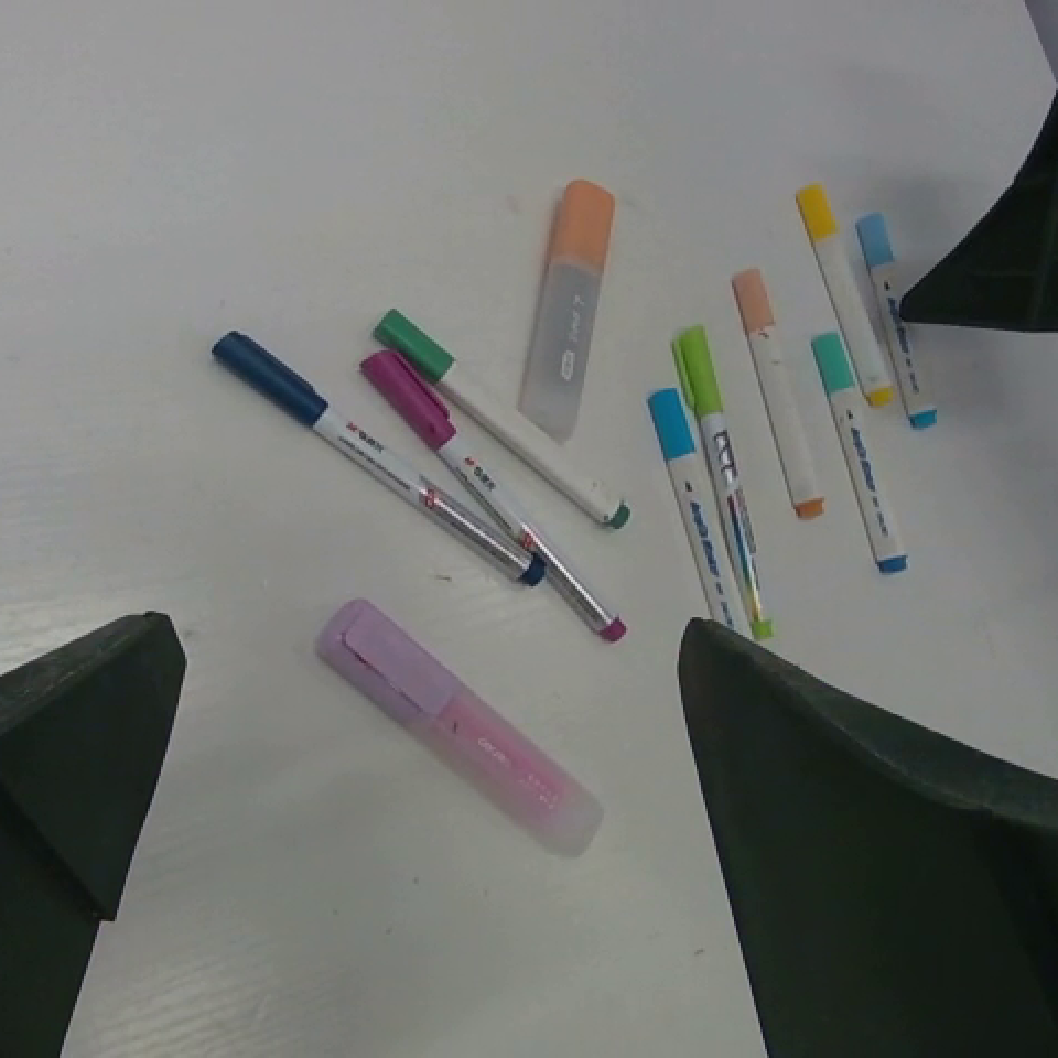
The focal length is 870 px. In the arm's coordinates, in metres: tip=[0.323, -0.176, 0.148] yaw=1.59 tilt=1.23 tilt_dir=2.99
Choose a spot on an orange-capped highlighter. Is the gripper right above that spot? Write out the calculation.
Orange-capped highlighter: pixel (569, 309)
Where the gripper would land: (250, 708)
Offset right in the picture ≈ 0.112 m
Offset up in the picture ≈ 0.162 m
Picture right, in the arm's axes = (cos(yaw), sin(yaw)) = (cos(1.59), sin(1.59)) = (-0.019, 1.000)
Picture up, in the arm's axes = (-sin(yaw), cos(yaw)) = (-1.000, -0.019)
Move = offset right · picture right + offset up · picture up = 0.112 · (-0.019, 1.000) + 0.162 · (-1.000, -0.019) = (-0.164, 0.109) m
Target = tip + move = (0.323, -0.176) + (-0.164, 0.109) = (0.159, -0.067) m
Distance to move = √((-0.164)² + 0.109²) = 0.197 m
Lined up (within 0.02 m)? 0.197 ≥ 0.02, so no
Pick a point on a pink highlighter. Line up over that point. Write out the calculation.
Pink highlighter: pixel (455, 730)
Where the gripper would land: (250, 708)
Offset right in the picture ≈ 0.065 m
Offset up in the picture ≈ -0.005 m
Picture right, in the arm's axes = (cos(yaw), sin(yaw)) = (cos(1.59), sin(1.59)) = (-0.019, 1.000)
Picture up, in the arm's axes = (-sin(yaw), cos(yaw)) = (-1.000, -0.019)
Move = offset right · picture right + offset up · picture up = 0.065 · (-0.019, 1.000) + (-0.005) · (-1.000, -0.019) = (0.004, 0.065) m
Target = tip + move = (0.323, -0.176) + (0.004, 0.065) = (0.327, -0.111) m
Distance to move = √(0.004² + 0.065²) = 0.065 m
Already lined up (within 0.02 m)? 0.065 ≥ 0.02, so no
